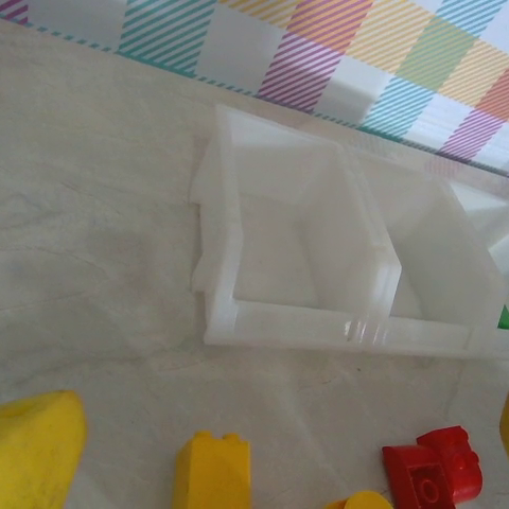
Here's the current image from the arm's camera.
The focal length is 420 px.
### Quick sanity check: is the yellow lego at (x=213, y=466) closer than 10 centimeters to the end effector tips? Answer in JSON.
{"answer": false}

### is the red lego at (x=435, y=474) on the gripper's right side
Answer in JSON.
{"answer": true}

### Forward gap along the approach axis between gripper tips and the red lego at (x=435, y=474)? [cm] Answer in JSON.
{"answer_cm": 11.5}

